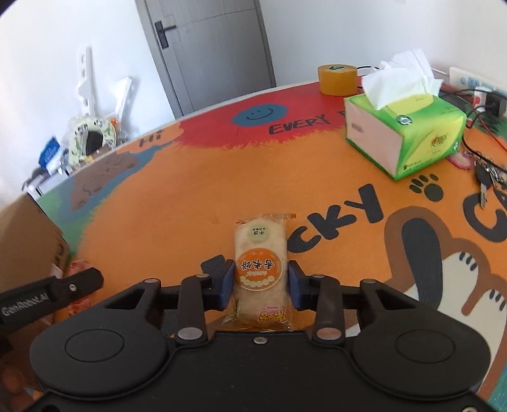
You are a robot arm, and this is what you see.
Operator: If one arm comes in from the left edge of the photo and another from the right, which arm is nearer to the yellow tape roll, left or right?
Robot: Right
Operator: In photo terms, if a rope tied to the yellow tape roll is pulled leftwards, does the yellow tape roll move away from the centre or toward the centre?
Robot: Toward the centre
